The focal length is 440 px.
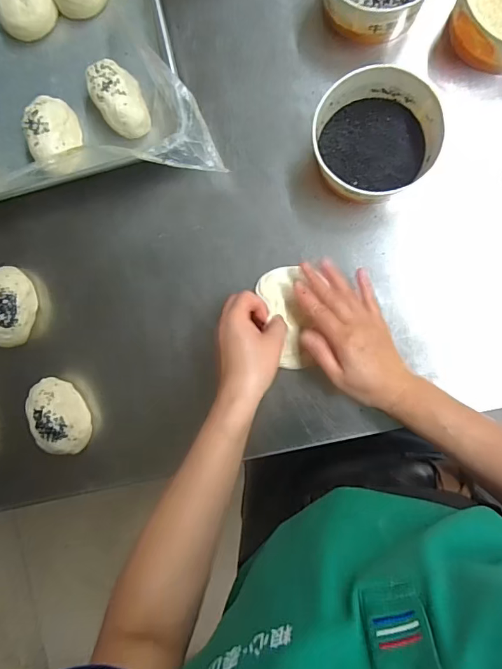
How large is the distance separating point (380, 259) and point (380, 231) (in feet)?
0.106

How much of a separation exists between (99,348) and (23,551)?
1.382 metres

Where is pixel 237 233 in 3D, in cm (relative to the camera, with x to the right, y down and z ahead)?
(-1.6, -12.2, 51.6)

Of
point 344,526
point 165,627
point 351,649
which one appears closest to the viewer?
point 351,649

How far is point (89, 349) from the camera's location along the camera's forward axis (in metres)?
0.546

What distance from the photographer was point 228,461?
401mm

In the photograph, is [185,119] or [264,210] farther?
[264,210]

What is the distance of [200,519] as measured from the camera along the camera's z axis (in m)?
0.382

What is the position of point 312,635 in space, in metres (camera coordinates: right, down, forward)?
(0.029, 0.140, 0.214)

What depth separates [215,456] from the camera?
0.396 m

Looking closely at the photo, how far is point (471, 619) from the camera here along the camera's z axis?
0.664ft

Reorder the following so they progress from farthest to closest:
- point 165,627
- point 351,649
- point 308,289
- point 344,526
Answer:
point 308,289
point 165,627
point 344,526
point 351,649

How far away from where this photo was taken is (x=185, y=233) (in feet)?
1.701

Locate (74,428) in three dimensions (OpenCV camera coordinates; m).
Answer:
(-0.202, 0.106, 0.507)

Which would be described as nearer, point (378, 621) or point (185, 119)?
point (378, 621)

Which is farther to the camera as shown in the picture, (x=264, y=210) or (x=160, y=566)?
(x=264, y=210)

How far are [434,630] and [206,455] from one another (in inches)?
8.96

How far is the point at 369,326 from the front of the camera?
1.440ft

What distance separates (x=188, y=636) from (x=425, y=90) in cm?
53.2

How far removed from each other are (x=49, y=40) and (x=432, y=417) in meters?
0.626

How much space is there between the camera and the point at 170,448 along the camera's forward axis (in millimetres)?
514

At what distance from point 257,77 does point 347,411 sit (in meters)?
0.407

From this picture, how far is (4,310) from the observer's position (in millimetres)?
495
